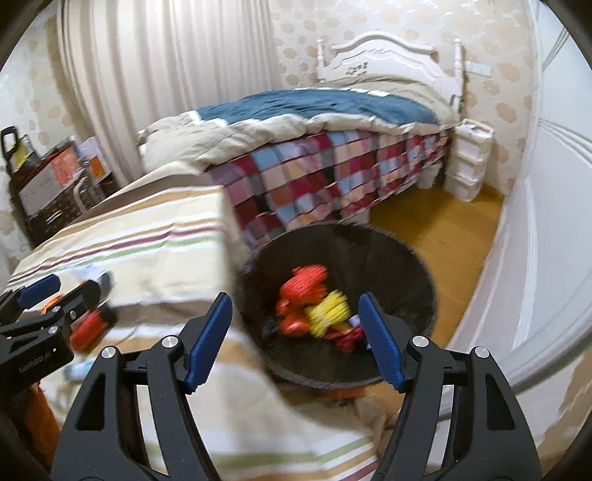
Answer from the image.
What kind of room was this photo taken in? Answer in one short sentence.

It was taken in a bedroom.

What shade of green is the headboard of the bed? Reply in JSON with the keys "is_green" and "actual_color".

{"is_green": false, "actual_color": "white"}

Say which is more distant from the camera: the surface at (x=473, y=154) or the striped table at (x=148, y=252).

The surface at (x=473, y=154)

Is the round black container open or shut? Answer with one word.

Open

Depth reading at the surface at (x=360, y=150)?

75.9 centimeters

